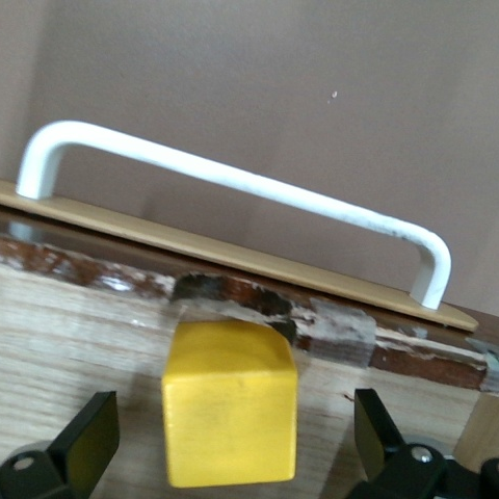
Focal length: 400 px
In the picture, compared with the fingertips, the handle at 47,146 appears higher.
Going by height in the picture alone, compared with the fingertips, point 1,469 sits lower.
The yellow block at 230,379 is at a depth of 14.4 centimeters.
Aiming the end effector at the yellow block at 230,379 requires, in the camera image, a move up.
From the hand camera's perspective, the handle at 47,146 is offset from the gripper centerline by 9.8 centimeters up.
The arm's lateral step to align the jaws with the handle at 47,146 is 6.3 centimeters to the left.
